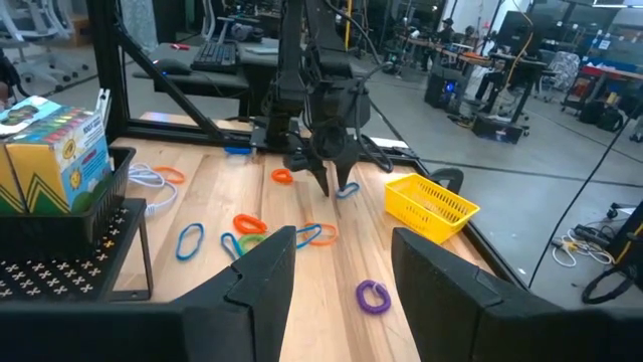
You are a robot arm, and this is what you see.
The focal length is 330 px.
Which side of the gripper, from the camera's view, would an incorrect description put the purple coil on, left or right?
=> Left.
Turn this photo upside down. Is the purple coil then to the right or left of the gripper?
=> Left.
